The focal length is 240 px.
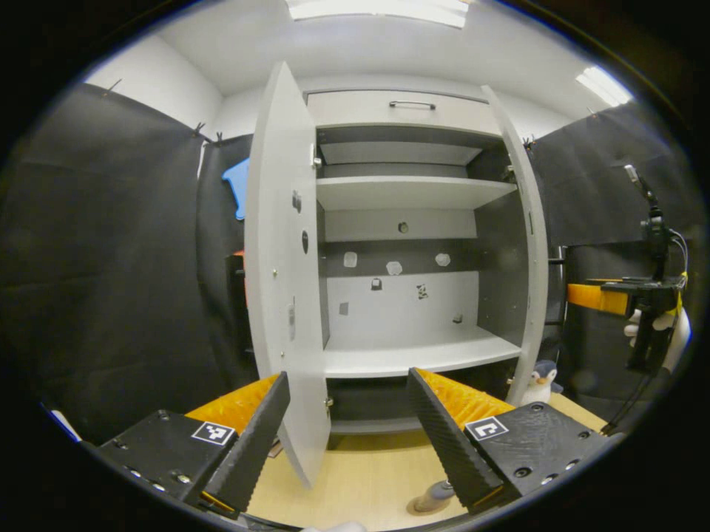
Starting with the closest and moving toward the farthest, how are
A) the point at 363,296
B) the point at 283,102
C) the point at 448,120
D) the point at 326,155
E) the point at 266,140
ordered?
the point at 266,140 < the point at 283,102 < the point at 448,120 < the point at 326,155 < the point at 363,296

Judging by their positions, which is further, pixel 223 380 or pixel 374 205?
pixel 223 380

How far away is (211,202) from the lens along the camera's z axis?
0.905 m

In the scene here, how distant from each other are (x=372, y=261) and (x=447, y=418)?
0.629 m

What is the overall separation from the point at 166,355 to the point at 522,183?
1239mm

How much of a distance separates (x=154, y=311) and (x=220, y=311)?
1.062ft

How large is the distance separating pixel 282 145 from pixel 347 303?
0.548 meters

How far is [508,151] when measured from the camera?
41.1cm

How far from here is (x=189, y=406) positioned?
62.9cm

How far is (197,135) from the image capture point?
0.790 metres

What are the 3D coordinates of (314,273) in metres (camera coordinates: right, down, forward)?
(-0.070, 0.014, 0.408)

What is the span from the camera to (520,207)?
0.434 meters

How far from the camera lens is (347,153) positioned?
1.948 feet

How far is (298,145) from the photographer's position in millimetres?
310

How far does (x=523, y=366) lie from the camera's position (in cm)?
38.3

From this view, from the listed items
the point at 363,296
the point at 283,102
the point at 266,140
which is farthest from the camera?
the point at 363,296

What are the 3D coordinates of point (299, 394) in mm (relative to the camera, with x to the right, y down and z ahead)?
(-71, 190, 259)

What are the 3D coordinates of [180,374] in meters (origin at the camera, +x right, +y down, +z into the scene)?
(-0.684, 0.481, 0.644)

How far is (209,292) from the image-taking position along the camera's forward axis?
897 millimetres

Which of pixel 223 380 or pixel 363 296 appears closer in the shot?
pixel 363 296

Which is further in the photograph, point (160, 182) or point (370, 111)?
point (160, 182)

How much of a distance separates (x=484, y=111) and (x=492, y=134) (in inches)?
3.61

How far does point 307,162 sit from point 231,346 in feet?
3.106
